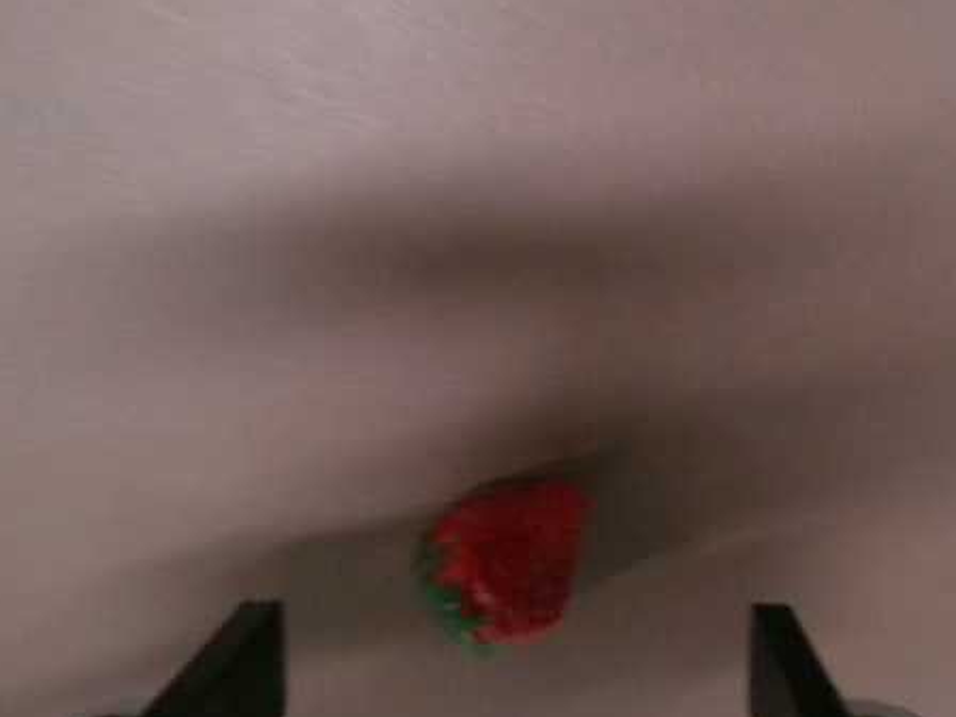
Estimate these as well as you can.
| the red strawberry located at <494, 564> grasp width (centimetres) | 3.1 |
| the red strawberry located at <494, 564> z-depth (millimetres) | 159 |
